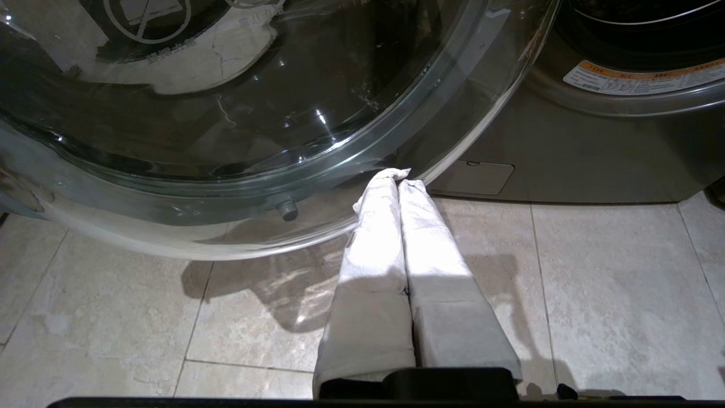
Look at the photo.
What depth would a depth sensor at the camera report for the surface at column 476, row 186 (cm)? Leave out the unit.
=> 77.2
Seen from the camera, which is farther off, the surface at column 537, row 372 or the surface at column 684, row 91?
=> surface at column 537, row 372
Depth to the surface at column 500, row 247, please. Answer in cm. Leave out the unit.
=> 77.8
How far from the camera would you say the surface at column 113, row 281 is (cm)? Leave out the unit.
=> 74.7
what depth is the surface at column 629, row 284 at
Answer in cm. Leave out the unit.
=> 73.7
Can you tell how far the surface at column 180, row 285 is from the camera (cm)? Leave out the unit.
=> 74.2
